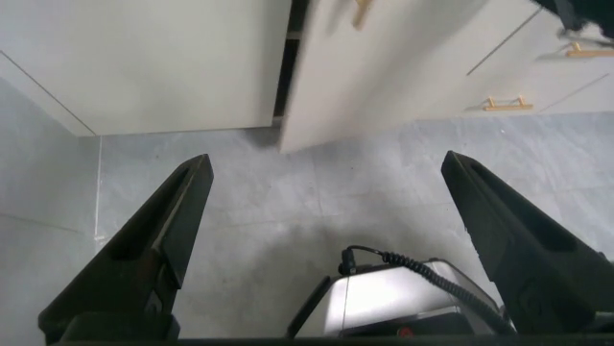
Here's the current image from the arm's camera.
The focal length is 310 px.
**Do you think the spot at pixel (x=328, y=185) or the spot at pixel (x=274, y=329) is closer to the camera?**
the spot at pixel (x=274, y=329)

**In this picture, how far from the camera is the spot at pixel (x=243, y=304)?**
~700 mm

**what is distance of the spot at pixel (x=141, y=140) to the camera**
~765 mm

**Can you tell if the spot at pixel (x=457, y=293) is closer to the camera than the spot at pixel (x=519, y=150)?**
yes

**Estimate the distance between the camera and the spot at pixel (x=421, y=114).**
~795 mm

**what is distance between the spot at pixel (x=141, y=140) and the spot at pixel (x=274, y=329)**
~544 mm

